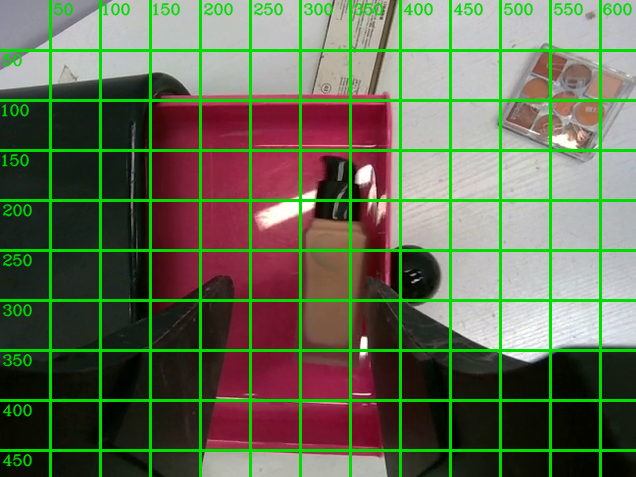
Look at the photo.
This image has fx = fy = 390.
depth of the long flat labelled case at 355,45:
32 cm.
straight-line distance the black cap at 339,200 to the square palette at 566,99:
23 cm.
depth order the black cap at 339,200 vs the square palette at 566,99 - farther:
The square palette.
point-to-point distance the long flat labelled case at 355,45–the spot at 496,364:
31 cm.
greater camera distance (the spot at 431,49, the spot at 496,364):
The spot at 431,49.
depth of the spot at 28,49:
40 cm.
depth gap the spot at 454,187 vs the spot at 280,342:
10 cm.
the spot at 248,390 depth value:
22 cm.
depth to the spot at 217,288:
13 cm.
